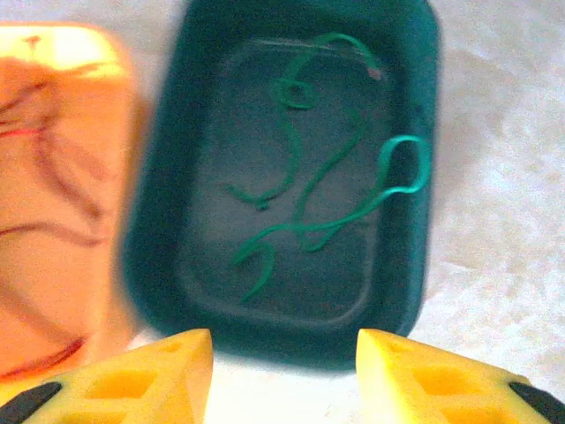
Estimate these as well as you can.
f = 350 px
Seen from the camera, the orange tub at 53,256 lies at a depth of 25.2 cm.
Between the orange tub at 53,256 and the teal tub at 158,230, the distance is 10.6 cm.
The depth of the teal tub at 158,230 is 20.7 cm.
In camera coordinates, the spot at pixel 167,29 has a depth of 29.6 cm.
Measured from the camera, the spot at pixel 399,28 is 23.6 cm away.
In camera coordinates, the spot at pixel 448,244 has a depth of 24.4 cm.
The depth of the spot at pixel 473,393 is 6.2 cm.
